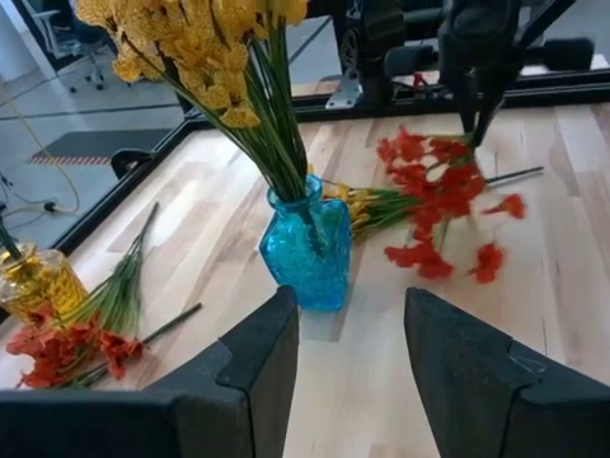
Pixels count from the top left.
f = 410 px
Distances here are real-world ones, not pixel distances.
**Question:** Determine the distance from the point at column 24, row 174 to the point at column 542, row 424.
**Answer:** distance from the point at column 24, row 174 to the point at column 542, row 424 is roughly 379.7 centimeters

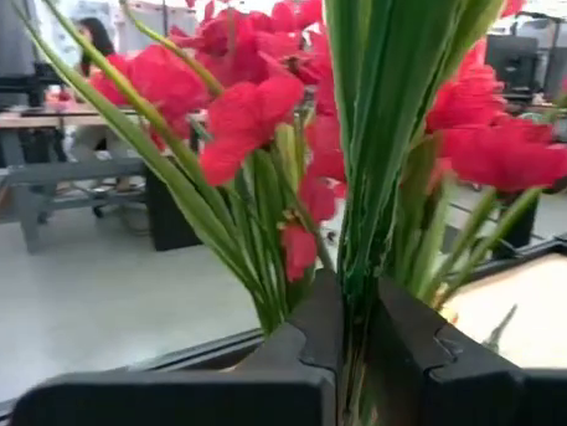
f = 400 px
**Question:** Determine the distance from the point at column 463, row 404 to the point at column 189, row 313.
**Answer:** distance from the point at column 463, row 404 to the point at column 189, row 313 is roughly 213.5 centimeters

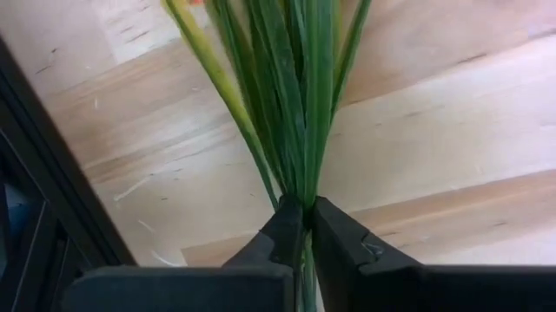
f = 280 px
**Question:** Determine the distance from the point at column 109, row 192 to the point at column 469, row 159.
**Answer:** distance from the point at column 109, row 192 to the point at column 469, row 159 is roughly 14.9 centimeters

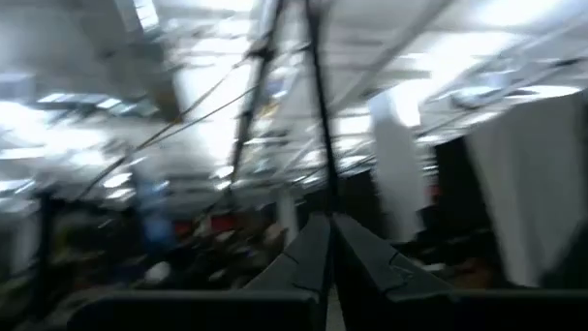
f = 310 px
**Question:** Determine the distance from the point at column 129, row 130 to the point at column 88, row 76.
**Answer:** distance from the point at column 129, row 130 to the point at column 88, row 76 is roughly 68.9 centimeters

